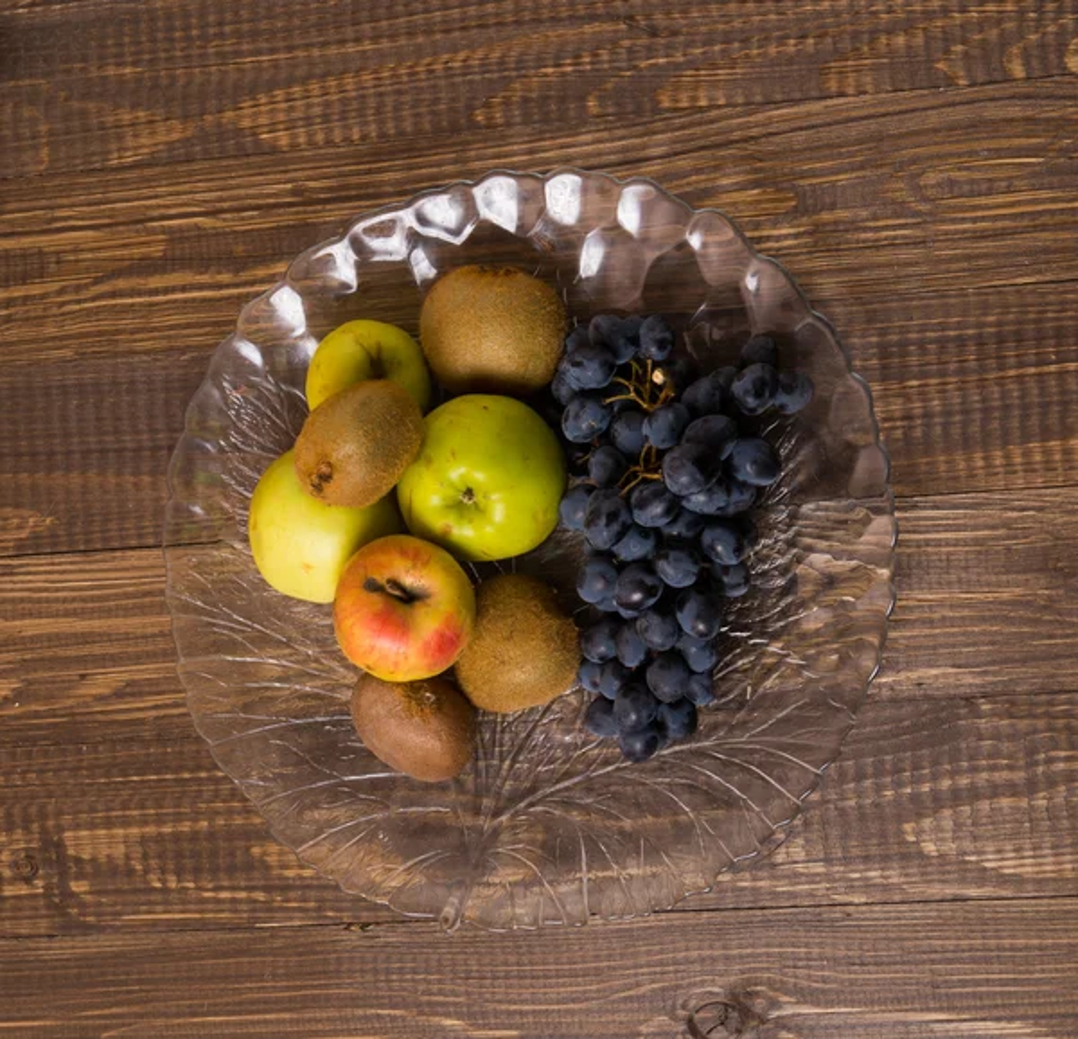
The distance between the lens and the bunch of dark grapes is sixty-nine centimetres.
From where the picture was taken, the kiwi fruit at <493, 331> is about seventy-two centimetres away.
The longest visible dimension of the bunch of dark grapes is eighteen centimetres.
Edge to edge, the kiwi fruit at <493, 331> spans six centimetres.
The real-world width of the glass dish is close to thirty-two centimetres.
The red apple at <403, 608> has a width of six centimetres.
